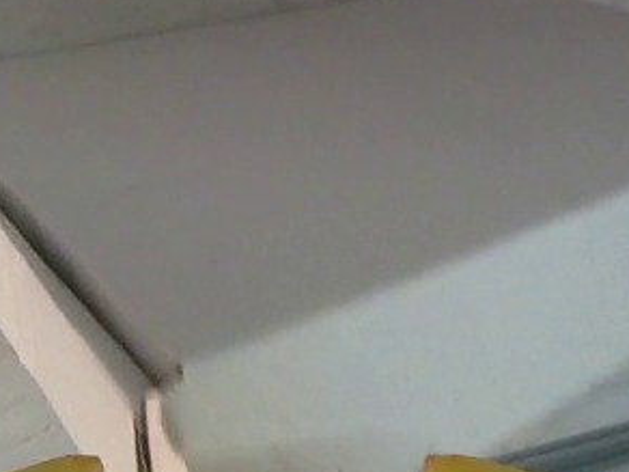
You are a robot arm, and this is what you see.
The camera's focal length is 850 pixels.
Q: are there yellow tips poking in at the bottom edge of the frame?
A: Yes, two yellow tips show at the bottom edge.
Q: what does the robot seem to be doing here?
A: It looks like it's handling or approaching a cardboard box, though the exact task isn't clear.
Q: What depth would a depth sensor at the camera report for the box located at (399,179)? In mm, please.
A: 134
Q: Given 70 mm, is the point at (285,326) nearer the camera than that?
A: no
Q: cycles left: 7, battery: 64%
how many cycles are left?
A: There are 7 cycles left.
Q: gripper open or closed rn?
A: Open, tips apart
